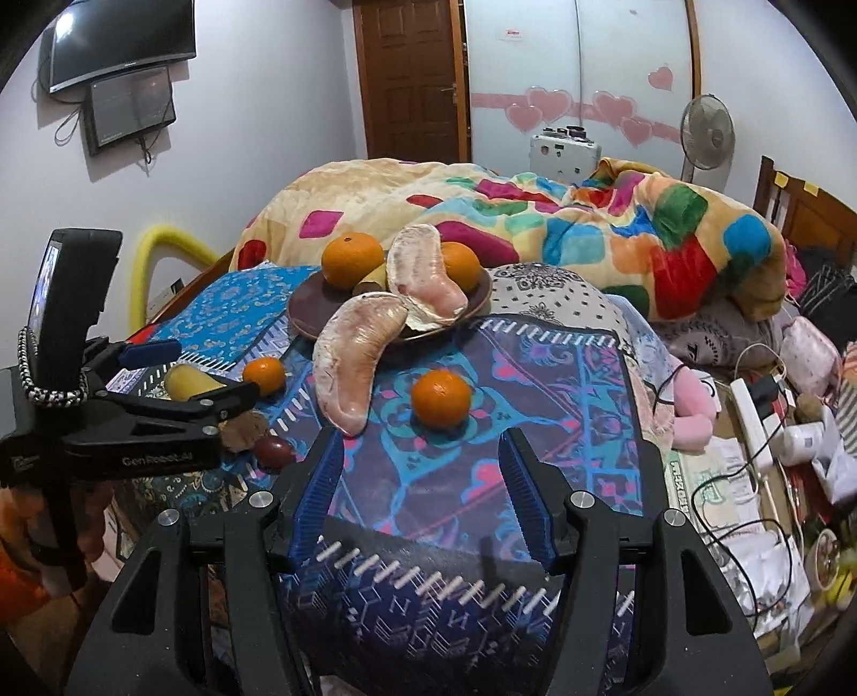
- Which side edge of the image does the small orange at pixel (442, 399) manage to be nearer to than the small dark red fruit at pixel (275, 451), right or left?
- Right
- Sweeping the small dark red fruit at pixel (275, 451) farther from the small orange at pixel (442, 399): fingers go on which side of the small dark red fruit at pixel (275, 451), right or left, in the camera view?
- Right
